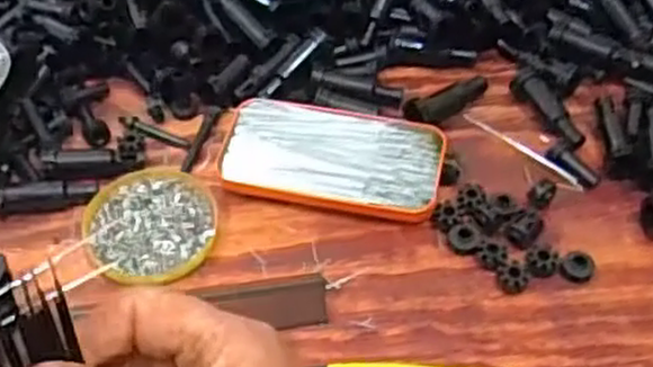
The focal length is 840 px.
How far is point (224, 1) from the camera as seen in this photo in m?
0.632

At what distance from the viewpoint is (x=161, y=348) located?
0.282m

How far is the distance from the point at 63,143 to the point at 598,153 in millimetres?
370

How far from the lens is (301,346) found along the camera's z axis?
485 mm

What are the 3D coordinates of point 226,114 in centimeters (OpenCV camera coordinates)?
(-7.0, -4.9, 59.2)

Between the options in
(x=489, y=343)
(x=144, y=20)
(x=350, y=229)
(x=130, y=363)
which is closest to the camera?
(x=130, y=363)

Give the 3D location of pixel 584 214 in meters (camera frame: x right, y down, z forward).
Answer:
(0.167, 0.020, 0.547)

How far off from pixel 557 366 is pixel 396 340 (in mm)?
92

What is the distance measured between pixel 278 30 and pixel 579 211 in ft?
0.828

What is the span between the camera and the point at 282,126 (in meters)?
0.571

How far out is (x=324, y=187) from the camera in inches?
21.45

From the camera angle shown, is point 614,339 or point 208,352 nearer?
point 208,352

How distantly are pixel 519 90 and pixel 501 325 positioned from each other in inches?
7.56

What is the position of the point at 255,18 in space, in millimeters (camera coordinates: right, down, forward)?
(-53, -123, 628)

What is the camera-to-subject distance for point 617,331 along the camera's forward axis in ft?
1.623

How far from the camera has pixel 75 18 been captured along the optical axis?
62.3 cm

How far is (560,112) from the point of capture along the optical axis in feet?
1.931

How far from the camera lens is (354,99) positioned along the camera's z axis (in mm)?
587

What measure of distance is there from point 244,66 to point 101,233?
6.41 inches

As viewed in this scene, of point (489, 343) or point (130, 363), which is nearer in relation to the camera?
point (130, 363)

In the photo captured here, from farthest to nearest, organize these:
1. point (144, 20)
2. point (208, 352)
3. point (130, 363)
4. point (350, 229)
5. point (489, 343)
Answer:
point (144, 20) > point (350, 229) > point (489, 343) > point (130, 363) > point (208, 352)

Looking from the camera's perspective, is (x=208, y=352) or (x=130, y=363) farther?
(x=130, y=363)

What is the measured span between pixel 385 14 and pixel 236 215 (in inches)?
8.03
